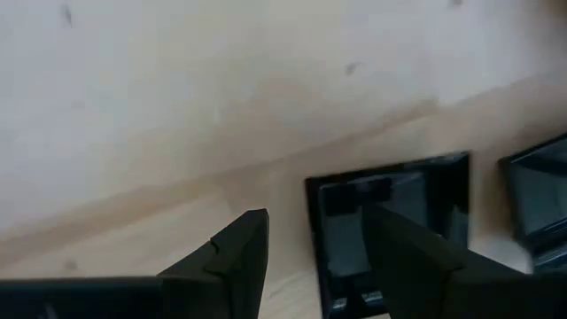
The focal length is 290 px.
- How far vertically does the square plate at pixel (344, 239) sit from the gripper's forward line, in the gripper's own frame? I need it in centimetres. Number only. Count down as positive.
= 1.6
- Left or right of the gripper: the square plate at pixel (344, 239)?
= right
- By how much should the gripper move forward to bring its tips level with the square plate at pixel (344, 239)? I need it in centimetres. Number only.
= 0.6
